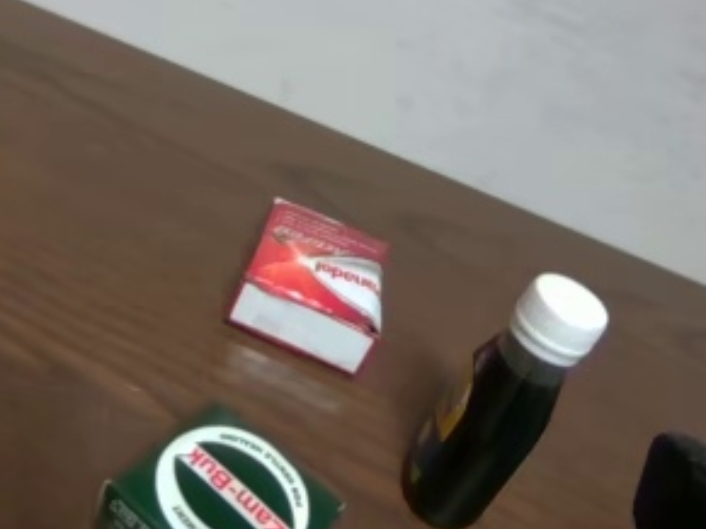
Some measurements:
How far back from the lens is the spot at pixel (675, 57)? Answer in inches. That's 21.8 in.
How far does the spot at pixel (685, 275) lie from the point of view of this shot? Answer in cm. Somewhere near 64.5 cm.
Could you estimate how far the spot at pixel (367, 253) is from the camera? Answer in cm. I'd say 41.6 cm.
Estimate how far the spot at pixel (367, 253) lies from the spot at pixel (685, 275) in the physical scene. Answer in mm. About 336 mm, straight-line.
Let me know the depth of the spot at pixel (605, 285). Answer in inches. The spot at pixel (605, 285) sits about 22.9 in away.
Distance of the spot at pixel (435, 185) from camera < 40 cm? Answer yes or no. no
